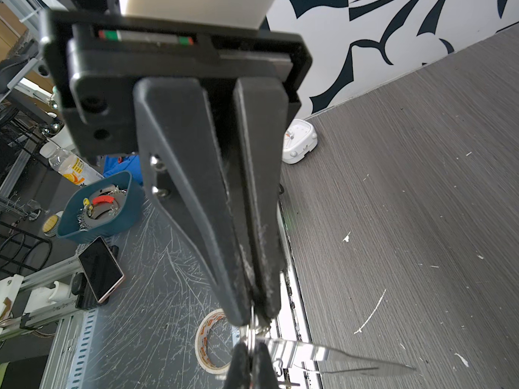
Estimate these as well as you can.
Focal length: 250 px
to get centred horizontally in the frame, the phone at pixel <102, 270> needs to go right.
In order to be centred horizontally, the blue bin at pixel <69, 231> would have to be shifted to the right.
